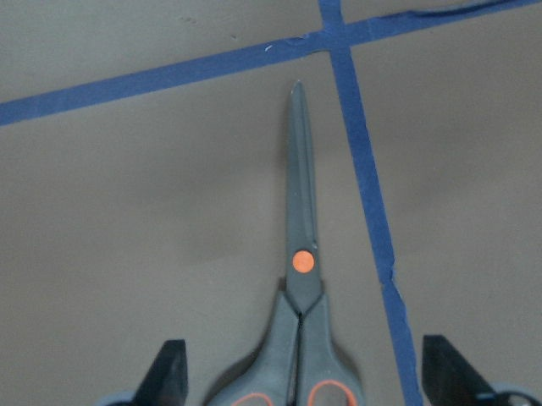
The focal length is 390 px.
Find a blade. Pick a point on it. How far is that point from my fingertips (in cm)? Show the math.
Where the fingertips would meet: pixel (301, 345), depth ≈ 16.0 cm
Blade: pixel (303, 285), depth ≈ 18.4 cm
Forward = object depth - fingertip depth = 18.4 - 16.0 = 2.4 cm
Right of the fingertips ≈ 0.3 cm
Down from the fingertips ≈ -2.0 cm
Distance = √(forward² + right² + down²) = √(2.4² + 0.3² + (-2.0)²) = 3.1 cm
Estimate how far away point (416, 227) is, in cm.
18.7
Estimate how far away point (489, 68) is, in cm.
18.3
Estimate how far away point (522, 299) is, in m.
0.191
